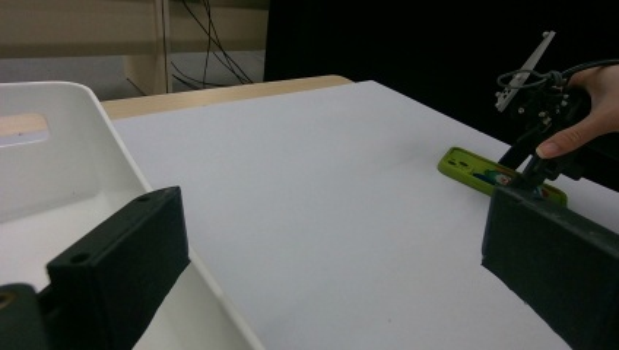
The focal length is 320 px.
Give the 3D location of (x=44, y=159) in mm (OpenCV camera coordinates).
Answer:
(-197, -12, 234)

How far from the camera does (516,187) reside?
36.1 cm

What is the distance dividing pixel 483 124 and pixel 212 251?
42.87 inches

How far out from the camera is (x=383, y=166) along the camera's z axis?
403 mm

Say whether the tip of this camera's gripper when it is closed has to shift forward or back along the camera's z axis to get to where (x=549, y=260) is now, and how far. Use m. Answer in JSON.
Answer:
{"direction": "back", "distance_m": 0.042}

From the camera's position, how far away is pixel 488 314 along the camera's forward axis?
24.5 cm

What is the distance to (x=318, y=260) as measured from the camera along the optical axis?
0.256 m

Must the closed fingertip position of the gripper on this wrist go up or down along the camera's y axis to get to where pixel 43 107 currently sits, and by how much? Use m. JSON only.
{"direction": "up", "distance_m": 0.055}

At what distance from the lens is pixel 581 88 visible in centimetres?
31.9

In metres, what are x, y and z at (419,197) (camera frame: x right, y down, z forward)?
(0.128, 0.025, 0.364)

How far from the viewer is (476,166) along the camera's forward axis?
0.434m

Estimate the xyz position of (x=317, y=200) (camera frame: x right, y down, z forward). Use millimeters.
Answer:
(9, 25, 320)

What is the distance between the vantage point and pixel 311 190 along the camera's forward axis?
1.089ft

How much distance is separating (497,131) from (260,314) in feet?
3.564

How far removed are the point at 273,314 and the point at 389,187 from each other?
0.693 feet

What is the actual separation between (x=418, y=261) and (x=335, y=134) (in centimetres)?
22.7

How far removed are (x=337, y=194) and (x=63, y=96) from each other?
245 mm

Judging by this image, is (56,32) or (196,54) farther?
(196,54)

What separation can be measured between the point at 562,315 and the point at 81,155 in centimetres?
29.7

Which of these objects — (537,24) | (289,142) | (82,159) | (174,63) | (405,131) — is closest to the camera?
(82,159)

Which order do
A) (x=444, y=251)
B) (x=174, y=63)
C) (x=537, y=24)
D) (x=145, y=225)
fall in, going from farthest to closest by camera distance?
(x=174, y=63), (x=537, y=24), (x=444, y=251), (x=145, y=225)

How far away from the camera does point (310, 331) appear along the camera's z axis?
20.5 centimetres

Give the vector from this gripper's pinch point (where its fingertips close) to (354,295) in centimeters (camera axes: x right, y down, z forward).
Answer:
(2.4, 8.2, 12.2)

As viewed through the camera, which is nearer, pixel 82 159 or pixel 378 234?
pixel 82 159

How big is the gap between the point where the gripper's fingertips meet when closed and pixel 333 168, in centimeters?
26.5

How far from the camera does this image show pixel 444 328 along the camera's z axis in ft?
0.745
